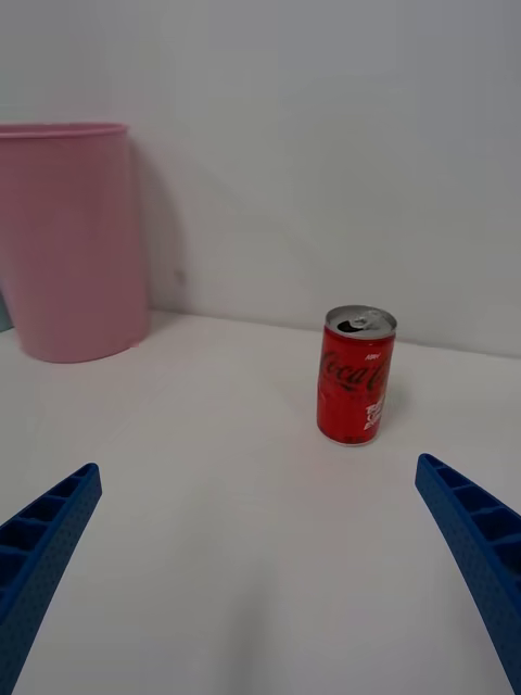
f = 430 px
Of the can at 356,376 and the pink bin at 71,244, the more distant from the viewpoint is the pink bin.
